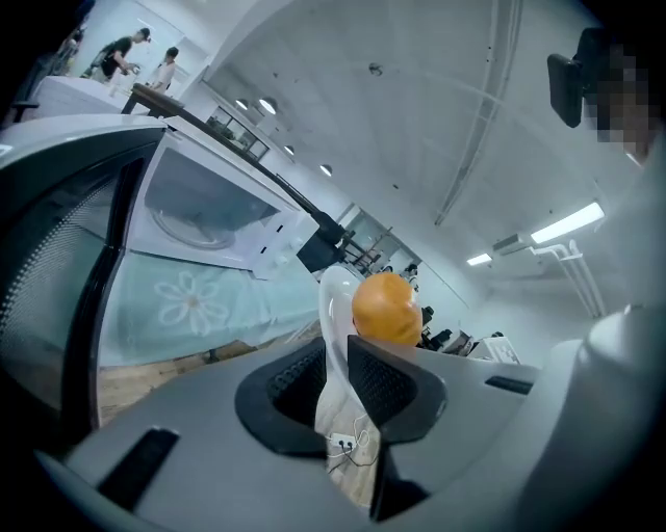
### Distance between the surface at (401, 377) and the surface at (309, 344) please
Reply in plain English.
Measured point to point, the surface at (401, 377) and the surface at (309, 344) are 5.8 cm apart.

### Tell me if the surface at (262, 217) is beyond 90 cm from the camera. True or false?
False.

### Estimate how far the surface at (262, 217) lies from the surface at (205, 344) in the physical scene. Reply in plain English.
Taking depth into account, the surface at (205, 344) and the surface at (262, 217) are 32.9 cm apart.

